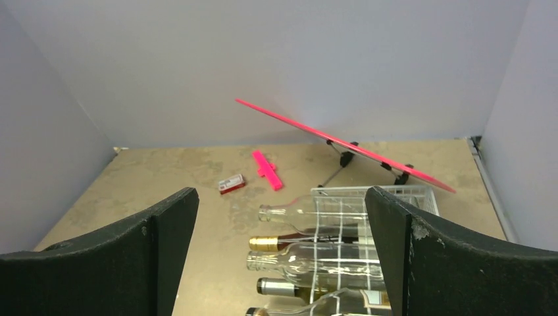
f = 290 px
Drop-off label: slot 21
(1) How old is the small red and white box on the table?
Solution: Can't tell from the photo.
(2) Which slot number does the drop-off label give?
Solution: Slot 21
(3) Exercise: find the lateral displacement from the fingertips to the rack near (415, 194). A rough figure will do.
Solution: 22 cm to the right.
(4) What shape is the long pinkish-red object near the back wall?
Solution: It is long, thin and straight, like a flat strip or bar.
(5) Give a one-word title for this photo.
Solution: Bottles
